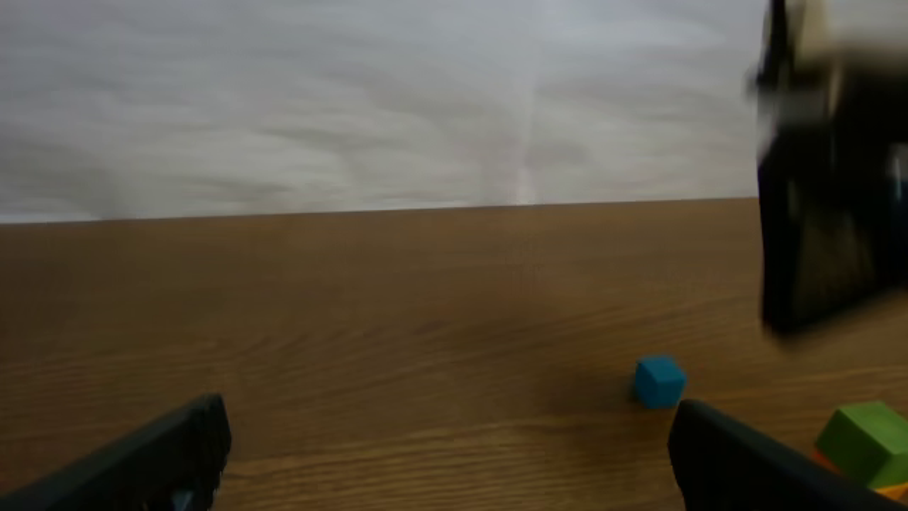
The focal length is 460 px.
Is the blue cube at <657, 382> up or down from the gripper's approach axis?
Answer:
down
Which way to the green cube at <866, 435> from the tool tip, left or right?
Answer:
right
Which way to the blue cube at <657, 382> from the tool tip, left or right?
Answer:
right
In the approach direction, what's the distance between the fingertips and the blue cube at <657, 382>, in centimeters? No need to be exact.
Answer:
20 cm
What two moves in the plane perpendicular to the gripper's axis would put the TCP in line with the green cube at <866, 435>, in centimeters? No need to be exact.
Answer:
19 cm to the right, 9 cm down
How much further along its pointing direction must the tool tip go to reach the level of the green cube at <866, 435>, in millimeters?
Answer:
92 mm
